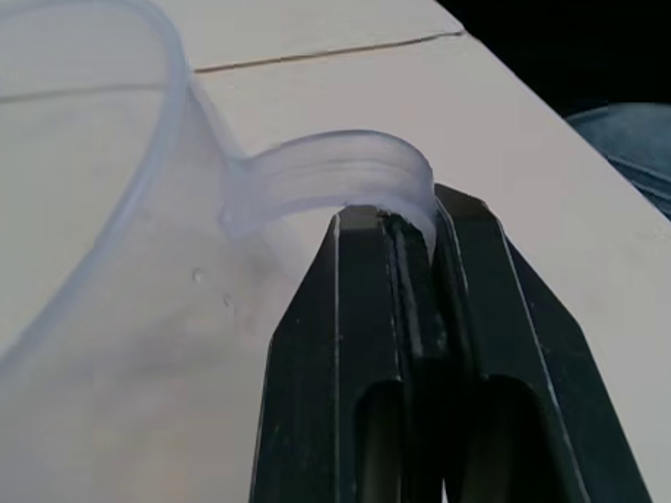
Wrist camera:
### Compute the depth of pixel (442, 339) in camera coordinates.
I'd estimate 6.4 centimeters.

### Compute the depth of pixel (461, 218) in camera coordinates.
I'd estimate 7.4 centimeters.

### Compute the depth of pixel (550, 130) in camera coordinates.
I'd estimate 23.7 centimeters.

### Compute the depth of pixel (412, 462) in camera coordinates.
I'd estimate 6.5 centimeters.

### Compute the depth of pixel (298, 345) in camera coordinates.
I'd estimate 6.3 centimeters.

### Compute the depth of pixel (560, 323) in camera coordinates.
I'd estimate 6.3 centimeters.

